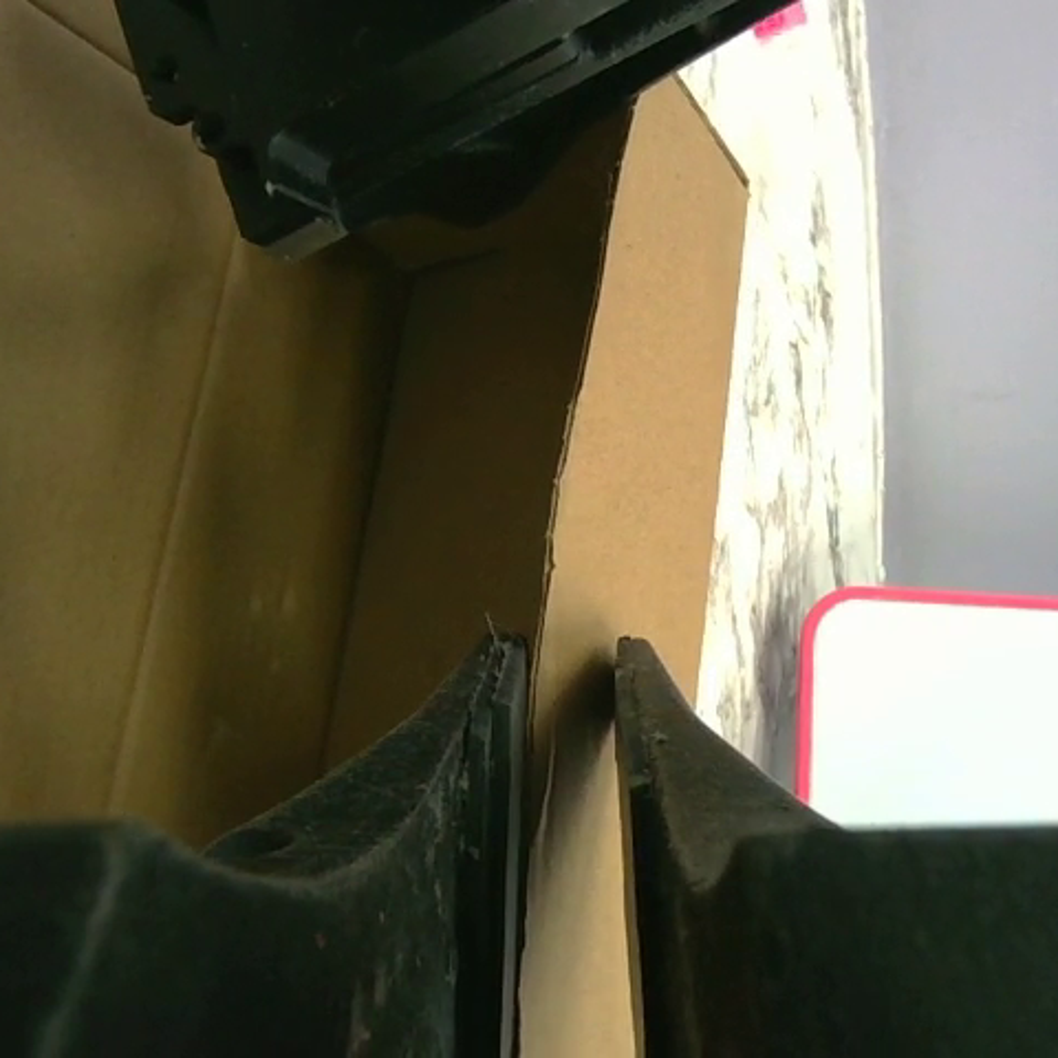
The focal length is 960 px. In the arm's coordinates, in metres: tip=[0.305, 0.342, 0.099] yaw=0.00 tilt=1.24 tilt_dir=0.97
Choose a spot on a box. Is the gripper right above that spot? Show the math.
Box: pixel (126, 486)
Going straight down, the gripper lands at: (249, 637)
Error right in the image ≈ -0.023 m
Error up in the image ≈ 0.029 m
Image right, in the arm's axes = (cos(yaw), sin(yaw)) = (cos(0.00), sin(0.00)) = (1.000, 0.000)
Image up, in the arm's axes = (-sin(yaw), cos(yaw)) = (0.000, 1.000)
Move = error right × image right + error up × image up = -0.023 × (1.000, 0.000) + 0.029 × (0.000, 1.000) = (-0.023, 0.029) m
New position = tip + move = (0.305, 0.342) + (-0.023, 0.029) = (0.282, 0.371) m
Length of the move = √((-0.023)² + 0.029²) = 0.037 m
Lined up (within 0.02 m)? 0.037 ≥ 0.02, so no
